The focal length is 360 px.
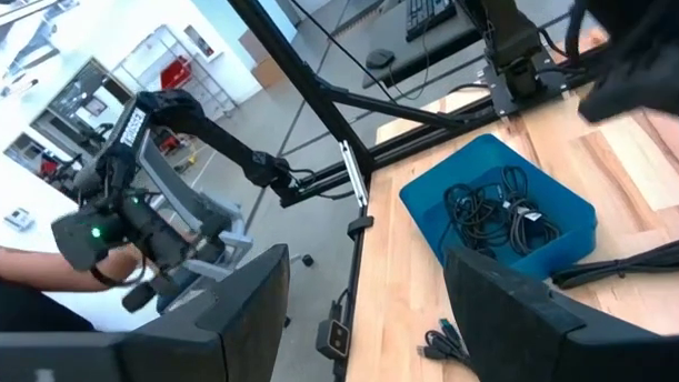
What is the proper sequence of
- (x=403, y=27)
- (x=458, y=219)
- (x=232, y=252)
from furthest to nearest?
1. (x=232, y=252)
2. (x=403, y=27)
3. (x=458, y=219)

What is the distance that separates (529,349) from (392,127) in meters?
0.90

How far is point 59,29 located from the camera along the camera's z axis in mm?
4716

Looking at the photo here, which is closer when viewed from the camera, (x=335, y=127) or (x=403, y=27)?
(x=335, y=127)

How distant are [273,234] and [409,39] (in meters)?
1.87

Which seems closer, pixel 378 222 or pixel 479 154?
pixel 479 154

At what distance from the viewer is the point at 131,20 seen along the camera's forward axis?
4.97 metres

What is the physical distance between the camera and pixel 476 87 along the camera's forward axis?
0.84m

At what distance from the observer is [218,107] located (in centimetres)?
591.1

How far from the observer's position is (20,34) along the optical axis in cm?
455.5

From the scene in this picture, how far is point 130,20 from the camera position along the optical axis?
496.9 centimetres

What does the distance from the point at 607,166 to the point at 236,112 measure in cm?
599.1

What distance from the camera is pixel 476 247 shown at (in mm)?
549

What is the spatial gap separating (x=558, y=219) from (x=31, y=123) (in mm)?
6143

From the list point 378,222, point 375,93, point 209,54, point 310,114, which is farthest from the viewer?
point 209,54

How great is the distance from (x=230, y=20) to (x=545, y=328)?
20.267 ft

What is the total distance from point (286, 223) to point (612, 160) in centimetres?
231.7

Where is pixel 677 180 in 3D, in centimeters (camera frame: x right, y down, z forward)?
(42.1, -1.3, 44.6)

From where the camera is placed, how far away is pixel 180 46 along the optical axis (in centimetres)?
533.4

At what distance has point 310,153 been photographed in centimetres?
330.2

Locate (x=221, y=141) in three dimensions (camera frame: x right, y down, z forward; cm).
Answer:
(-26.3, -11.0, 80.3)

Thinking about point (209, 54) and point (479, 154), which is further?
point (209, 54)

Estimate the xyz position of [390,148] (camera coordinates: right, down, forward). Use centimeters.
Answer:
(12.2, -10.2, 86.3)
